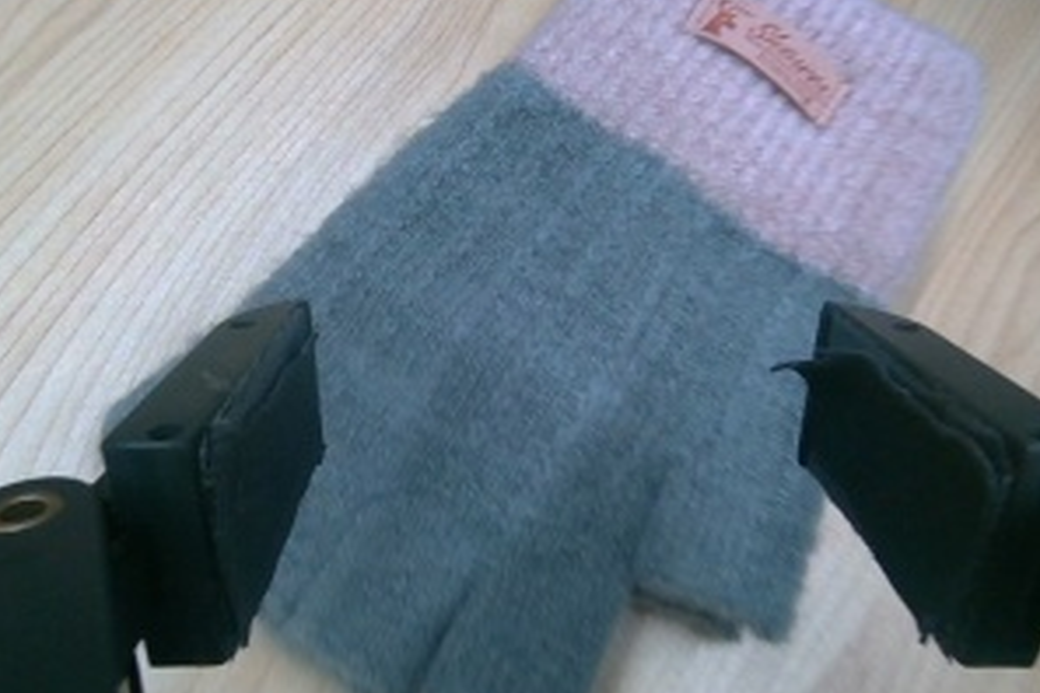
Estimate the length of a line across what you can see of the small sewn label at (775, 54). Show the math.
Physical size ≈ 3.1 cm
Endpoints: (702, 1), (839, 100)
Size in the image = √((839 - 702)² + (100 - 1)²) = 169 px
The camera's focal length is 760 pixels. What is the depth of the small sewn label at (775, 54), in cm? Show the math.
Distance from the camera = focal length · physical size / size in the image = 760 · 3.1 / 169 = 13.9 cm
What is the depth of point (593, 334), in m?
0.13
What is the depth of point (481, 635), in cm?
11.9
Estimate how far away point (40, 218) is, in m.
0.16
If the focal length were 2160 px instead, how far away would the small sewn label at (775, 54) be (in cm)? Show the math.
Distance from the camera = focal length · physical size / size in the image = 2160 · 3.1 / 169 = 39.6 cm
